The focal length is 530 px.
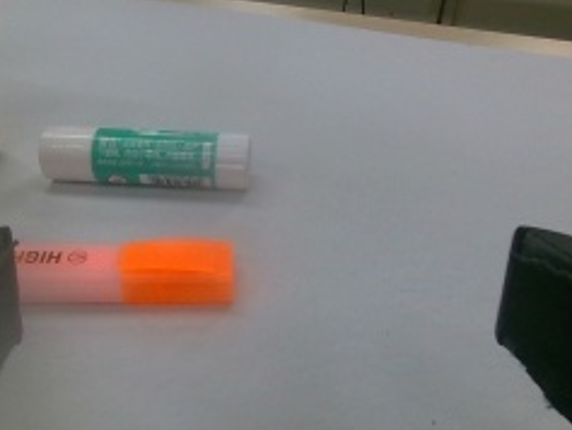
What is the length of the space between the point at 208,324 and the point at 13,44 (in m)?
0.324

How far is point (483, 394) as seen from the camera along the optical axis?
16.6 cm

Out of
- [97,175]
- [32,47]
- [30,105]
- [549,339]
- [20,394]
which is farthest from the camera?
[32,47]

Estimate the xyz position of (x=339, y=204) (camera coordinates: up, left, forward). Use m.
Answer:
(0.005, -0.023, 0.238)

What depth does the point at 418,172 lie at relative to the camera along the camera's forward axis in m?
0.262

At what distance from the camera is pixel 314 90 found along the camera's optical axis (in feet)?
1.087

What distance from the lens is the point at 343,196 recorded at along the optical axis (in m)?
0.243

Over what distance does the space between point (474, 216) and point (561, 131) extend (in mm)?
101

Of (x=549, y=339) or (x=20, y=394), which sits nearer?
(x=549, y=339)

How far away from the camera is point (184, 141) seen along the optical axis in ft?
0.750

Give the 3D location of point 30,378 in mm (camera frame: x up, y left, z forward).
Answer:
(-51, 80, 155)

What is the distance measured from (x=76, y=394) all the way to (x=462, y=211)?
173 mm

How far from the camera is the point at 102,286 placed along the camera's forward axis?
0.576ft

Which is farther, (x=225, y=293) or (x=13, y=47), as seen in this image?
(x=13, y=47)

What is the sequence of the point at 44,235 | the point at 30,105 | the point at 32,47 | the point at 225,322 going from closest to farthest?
the point at 225,322
the point at 44,235
the point at 30,105
the point at 32,47

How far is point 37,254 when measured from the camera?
178 millimetres

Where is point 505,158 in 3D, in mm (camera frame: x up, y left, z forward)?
(28, -106, 276)

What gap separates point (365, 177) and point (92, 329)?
0.144 metres

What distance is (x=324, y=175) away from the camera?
257mm

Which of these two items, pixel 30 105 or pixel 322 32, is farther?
pixel 322 32

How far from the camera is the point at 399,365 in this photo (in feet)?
0.562

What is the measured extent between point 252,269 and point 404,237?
6.5 centimetres

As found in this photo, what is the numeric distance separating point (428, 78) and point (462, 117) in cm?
5.2
